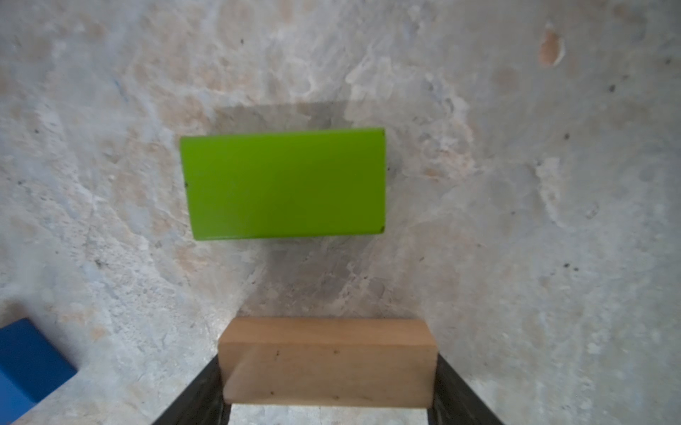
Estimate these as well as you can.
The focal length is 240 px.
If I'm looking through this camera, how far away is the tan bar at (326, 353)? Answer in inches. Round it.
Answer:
Estimated at 3 inches.
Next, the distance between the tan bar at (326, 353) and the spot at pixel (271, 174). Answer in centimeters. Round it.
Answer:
Looks like 6 centimeters.
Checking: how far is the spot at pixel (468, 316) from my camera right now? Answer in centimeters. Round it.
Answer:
The camera is 9 centimeters from the spot at pixel (468, 316).
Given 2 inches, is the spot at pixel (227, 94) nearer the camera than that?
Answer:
no
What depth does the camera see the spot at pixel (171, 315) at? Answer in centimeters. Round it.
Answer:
Approximately 10 centimeters.
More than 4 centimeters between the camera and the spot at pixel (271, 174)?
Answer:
yes
